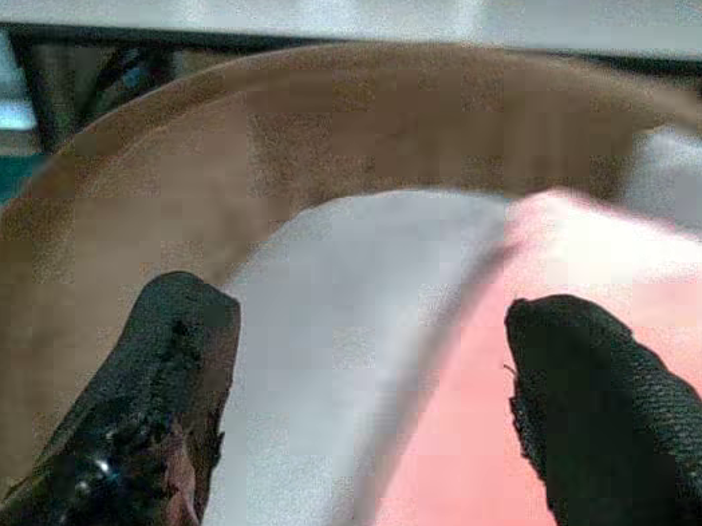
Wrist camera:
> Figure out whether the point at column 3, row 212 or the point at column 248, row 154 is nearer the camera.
the point at column 3, row 212
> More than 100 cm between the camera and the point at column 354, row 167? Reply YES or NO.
NO
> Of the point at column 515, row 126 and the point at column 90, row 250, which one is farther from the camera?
the point at column 515, row 126
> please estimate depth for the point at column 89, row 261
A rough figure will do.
43 cm
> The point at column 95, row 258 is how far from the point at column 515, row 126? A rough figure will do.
43 cm
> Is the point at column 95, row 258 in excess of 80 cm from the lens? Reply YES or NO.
NO
